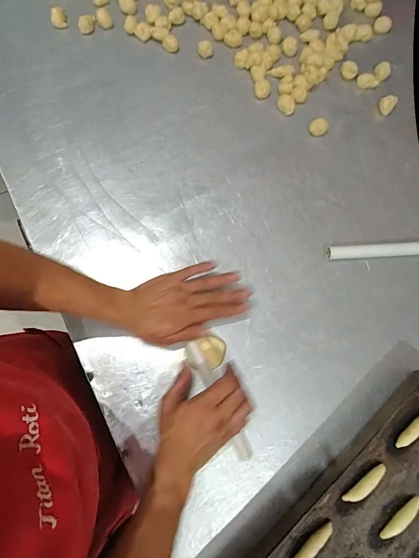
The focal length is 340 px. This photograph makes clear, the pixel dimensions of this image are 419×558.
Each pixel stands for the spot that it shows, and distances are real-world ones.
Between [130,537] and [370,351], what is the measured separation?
42.0 cm

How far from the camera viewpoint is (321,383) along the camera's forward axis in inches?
21.00

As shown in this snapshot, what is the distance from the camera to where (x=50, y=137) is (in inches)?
24.59

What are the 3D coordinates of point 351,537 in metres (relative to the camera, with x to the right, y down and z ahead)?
(0.201, 0.365, 0.481)

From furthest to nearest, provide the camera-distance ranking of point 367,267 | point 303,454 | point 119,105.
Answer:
point 119,105
point 367,267
point 303,454

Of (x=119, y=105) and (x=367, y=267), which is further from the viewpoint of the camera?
(x=119, y=105)

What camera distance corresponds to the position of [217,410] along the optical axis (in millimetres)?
447

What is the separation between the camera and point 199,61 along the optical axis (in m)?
0.686

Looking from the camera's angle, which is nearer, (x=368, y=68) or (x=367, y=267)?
(x=367, y=267)

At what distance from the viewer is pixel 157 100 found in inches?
25.90

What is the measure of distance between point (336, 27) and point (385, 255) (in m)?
0.493

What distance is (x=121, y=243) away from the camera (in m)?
0.581

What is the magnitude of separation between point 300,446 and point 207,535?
7.09 inches

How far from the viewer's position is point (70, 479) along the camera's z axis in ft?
0.999

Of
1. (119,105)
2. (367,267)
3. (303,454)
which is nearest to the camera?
(303,454)

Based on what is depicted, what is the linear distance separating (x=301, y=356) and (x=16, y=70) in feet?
2.458

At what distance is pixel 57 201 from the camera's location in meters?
0.594

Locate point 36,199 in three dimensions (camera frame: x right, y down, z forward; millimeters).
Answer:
(-302, -138, 594)

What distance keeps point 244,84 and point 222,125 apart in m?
0.099

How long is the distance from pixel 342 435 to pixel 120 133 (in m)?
0.631

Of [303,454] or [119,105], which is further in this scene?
[119,105]

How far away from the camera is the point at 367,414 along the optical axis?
20.59 inches

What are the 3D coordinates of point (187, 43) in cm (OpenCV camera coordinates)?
(-4.5, -48.1, 69.5)
